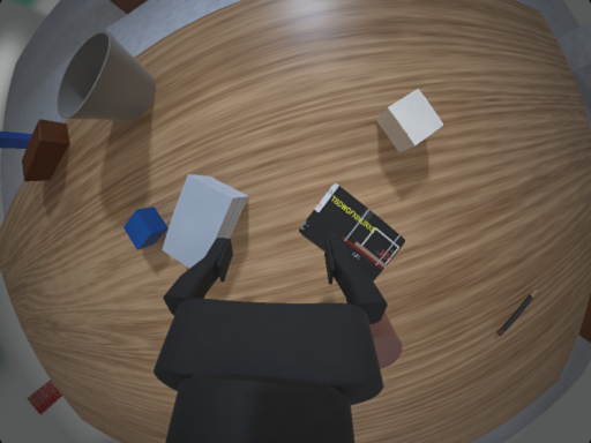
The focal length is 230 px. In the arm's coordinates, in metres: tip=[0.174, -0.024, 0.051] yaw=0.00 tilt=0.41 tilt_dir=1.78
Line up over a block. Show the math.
Block: pixel (202, 218)
Where the gripper would land: (287, 233)
Gap right in the picture ≈ -0.061 m
Gap up in the picture ≈ 0.017 m
Picture right, in the arm's axes = (cos(yaw), sin(yaw)) = (cos(0.00), sin(0.00)) = (1.000, 0.000)
Picture up, in the arm's axes = (-sin(yaw), cos(yaw)) = (0.000, 1.000)
Move = gap right * picture right + gap up * picture up = -0.061 * (1.000, 0.000) + 0.017 * (0.000, 1.000) = (-0.061, 0.017) m
New position = tip + move = (0.174, -0.024) + (-0.061, 0.017) = (0.113, -0.007) m
Distance to move = sqrt((-0.061)^2 + 0.017^2) = 0.063 m
Lined up before moving (within 0.02 m)? 0.063 >= 0.02, so no
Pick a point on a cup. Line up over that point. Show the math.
Cup: pixel (113, 85)
Where the gripper would land: (287, 233)
Gap right in the picture ≈ -0.148 m
Gap up in the picture ≈ 0.137 m
Picture right, in the arm's axes = (cos(yaw), sin(yaw)) = (cos(0.00), sin(0.00)) = (1.000, 0.000)
Picture up, in the arm's axes = (-sin(yaw), cos(yaw)) = (0.000, 1.000)
Move = gap right * picture right + gap up * picture up = -0.148 * (1.000, 0.000) + 0.137 * (0.000, 1.000) = (-0.148, 0.137) m
New position = tip + move = (0.174, -0.024) + (-0.148, 0.137) = (0.026, 0.113) m
Distance to move = sqrt((-0.148)^2 + 0.137^2) = 0.202 m
Lined up before moving (within 0.02 m)? 0.202 >= 0.02, so no
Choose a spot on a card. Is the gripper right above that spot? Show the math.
Card: pixel (354, 230)
Where the gripper would land: (287, 233)
Gap right in the picture ≈ 0.060 m
Gap up in the picture ≈ 0.004 m
Picture right, in the arm's axes = (cos(yaw), sin(yaw)) = (cos(0.00), sin(0.00)) = (1.000, 0.000)
Picture up, in the arm's axes = (-sin(yaw), cos(yaw)) = (0.000, 1.000)
Move = gap right * picture right + gap up * picture up = 0.060 * (1.000, 0.000) + 0.004 * (0.000, 1.000) = (0.060, 0.004) m
New position = tip + move = (0.174, -0.024) + (0.060, 0.004) = (0.234, -0.020) m
Distance to move = sqrt(0.060^2 + 0.004^2) = 0.060 m
Lined up (within 0.02 m)? 0.060 >= 0.02, so no
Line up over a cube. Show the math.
Cube: pixel (409, 121)
Where the gripper would land: (287, 233)
Gap right in the picture ≈ 0.096 m
Gap up in the picture ≈ 0.094 m
Picture right, in the arm's axes = (cos(yaw), sin(yaw)) = (cos(0.00), sin(0.00)) = (1.000, 0.000)
Picture up, in the arm's axes = (-sin(yaw), cos(yaw)) = (0.000, 1.000)
Move = gap right * picture right + gap up * picture up = 0.096 * (1.000, 0.000) + 0.094 * (0.000, 1.000) = (0.096, 0.094) m
New position = tip + move = (0.174, -0.024) + (0.096, 0.094) = (0.270, 0.070) m
Distance to move = sqrt(0.096^2 + 0.094^2) = 0.134 m
Lined up before moving (within 0.02 m)? 0.134 >= 0.02, so no
